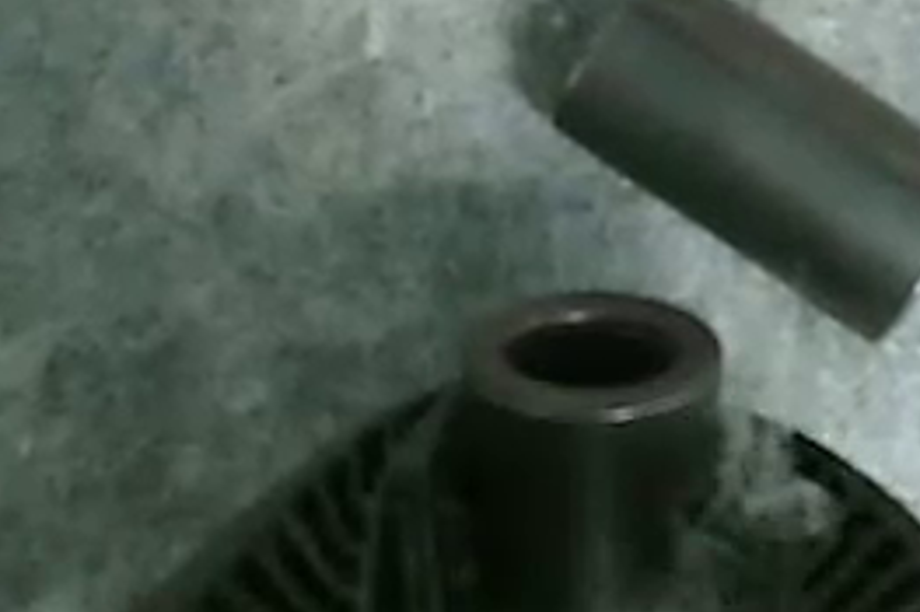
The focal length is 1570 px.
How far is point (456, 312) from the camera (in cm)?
13.4
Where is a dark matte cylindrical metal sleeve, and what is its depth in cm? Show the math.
Position in the image: (722, 117)
Edges: (712, 230), (824, 65)
Size in pixels = √((824 − 712)² + (230 − 65)²) = 199 px
Actual size ≈ 1.6 cm
Distance = focal length × actual size ÷ size in pixels = 1570 × 1.6 ÷ 199 = 12.6 cm
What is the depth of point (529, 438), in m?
0.102
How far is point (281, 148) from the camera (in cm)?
13.6
